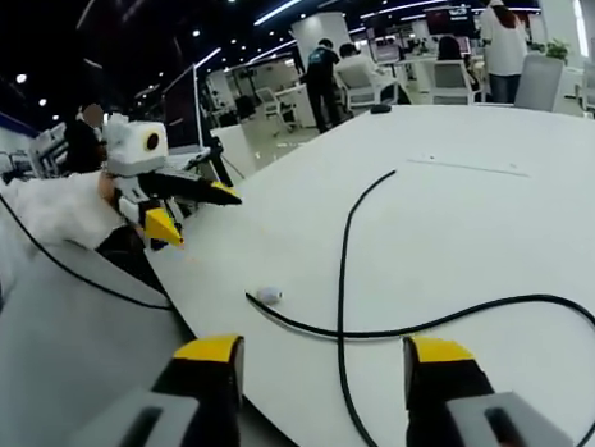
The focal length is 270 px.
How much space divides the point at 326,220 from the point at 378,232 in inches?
4.23

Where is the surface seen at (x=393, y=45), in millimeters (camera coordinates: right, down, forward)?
(1154, -2268, 2719)

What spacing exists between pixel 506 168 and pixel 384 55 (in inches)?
126.57

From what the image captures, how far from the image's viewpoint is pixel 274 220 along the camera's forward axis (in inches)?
21.72

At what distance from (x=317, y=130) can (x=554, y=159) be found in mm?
3831

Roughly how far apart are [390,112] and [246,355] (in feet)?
3.552

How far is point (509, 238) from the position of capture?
0.291 metres

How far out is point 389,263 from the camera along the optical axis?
34.8cm

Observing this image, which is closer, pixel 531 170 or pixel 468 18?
pixel 531 170

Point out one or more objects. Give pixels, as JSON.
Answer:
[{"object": "small white cable gland", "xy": [264, 293]}]

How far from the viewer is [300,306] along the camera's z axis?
1.112 ft

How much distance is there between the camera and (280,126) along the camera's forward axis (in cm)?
449.1

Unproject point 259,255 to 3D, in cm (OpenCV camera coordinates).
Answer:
(-6.8, 5.6, 46.7)

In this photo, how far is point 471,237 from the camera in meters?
0.326

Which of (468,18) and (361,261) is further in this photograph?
(468,18)

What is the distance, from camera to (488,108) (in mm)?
787

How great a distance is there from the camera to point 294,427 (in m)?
0.205

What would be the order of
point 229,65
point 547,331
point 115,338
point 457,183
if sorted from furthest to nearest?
point 229,65
point 457,183
point 115,338
point 547,331
